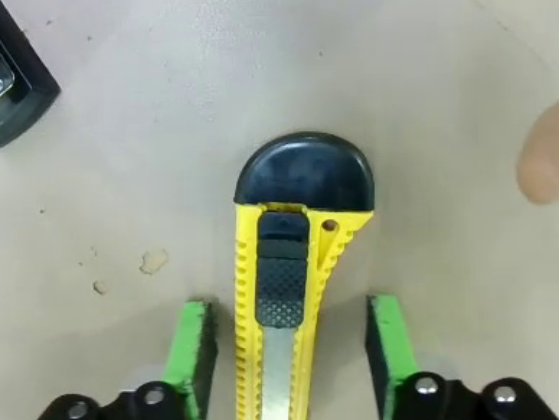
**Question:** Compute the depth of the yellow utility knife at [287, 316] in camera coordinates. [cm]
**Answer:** 15.0 cm

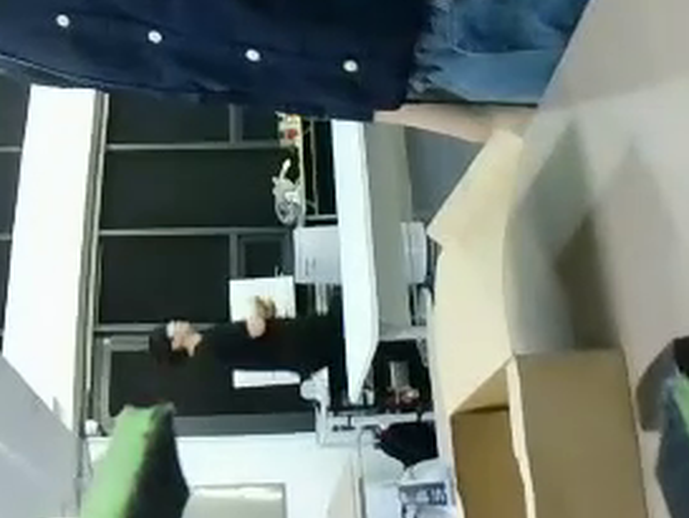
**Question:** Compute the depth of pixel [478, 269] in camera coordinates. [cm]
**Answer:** 74.6 cm

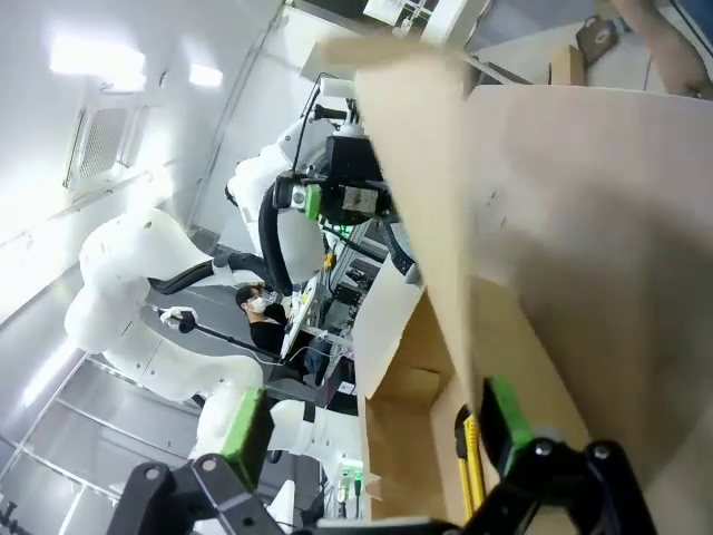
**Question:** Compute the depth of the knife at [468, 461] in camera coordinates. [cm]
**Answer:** 33.1 cm

